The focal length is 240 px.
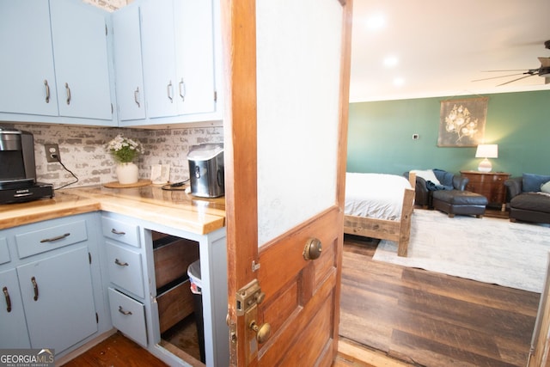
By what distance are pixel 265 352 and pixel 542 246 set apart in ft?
14.4

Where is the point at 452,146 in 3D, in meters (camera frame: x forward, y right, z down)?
(5.50, 4.10, -0.85)

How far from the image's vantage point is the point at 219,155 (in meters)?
1.45

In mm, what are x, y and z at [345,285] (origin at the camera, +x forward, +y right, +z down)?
(2324, 683, 998)

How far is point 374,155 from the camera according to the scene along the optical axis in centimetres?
638

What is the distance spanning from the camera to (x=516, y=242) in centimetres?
334

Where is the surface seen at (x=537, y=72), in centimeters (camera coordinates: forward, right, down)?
(329, 363, -153)

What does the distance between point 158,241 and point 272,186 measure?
4.11 ft

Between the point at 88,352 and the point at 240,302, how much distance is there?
1.68 metres

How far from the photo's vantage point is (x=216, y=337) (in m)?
1.15

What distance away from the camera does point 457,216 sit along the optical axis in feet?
15.1

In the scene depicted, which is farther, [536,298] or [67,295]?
[536,298]

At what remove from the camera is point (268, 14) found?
2.00 ft

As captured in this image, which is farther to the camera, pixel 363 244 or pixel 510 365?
pixel 363 244

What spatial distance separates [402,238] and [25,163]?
3552 millimetres

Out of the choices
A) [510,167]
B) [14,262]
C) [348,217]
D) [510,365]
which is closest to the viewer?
[14,262]

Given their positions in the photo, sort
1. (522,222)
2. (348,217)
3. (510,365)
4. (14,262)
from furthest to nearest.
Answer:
(522,222) → (348,217) → (510,365) → (14,262)

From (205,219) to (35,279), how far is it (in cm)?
105

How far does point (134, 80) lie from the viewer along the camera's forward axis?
180 centimetres

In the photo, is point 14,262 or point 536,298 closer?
point 14,262

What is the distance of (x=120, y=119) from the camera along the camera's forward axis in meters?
1.94

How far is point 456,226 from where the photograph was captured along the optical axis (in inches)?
158

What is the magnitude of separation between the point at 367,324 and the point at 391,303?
39cm
